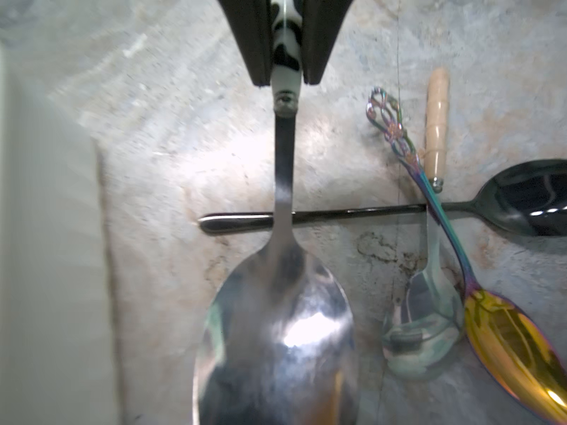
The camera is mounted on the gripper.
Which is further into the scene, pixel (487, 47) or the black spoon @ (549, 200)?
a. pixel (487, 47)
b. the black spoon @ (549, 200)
a. pixel (487, 47)

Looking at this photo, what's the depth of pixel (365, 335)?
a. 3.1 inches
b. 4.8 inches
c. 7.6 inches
b. 4.8 inches

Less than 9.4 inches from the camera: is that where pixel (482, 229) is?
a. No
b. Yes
b. Yes

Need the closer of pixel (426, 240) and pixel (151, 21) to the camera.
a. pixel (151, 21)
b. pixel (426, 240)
b. pixel (426, 240)

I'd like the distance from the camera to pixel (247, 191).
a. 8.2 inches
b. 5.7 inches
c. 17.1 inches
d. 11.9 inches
b. 5.7 inches

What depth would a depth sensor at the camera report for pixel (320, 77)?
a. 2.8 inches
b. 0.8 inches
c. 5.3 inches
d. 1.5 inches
a. 2.8 inches

